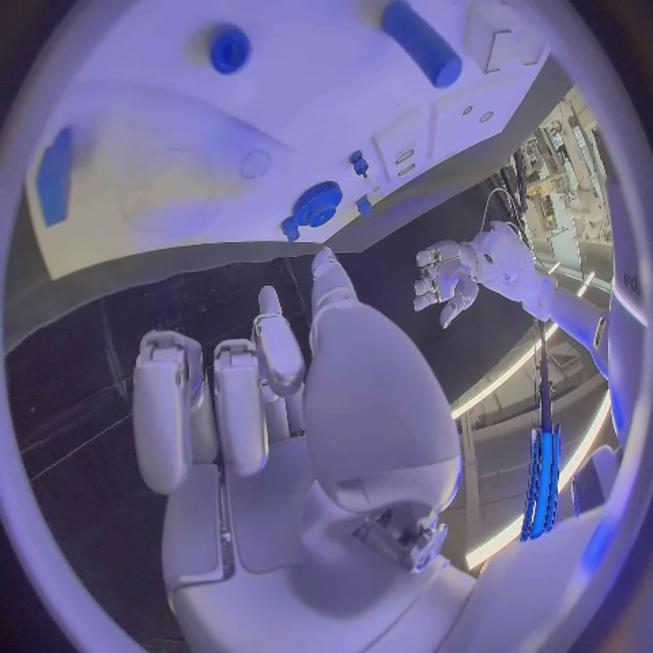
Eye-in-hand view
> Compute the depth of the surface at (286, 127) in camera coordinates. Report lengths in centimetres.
7.9 centimetres.
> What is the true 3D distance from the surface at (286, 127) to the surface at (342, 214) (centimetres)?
21.4 centimetres.
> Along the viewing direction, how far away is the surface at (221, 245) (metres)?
0.178 metres.
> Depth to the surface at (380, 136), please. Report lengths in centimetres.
12.8 centimetres.
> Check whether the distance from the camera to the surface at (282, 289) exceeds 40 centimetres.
Yes.
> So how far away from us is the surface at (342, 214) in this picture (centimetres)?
27.8 centimetres.
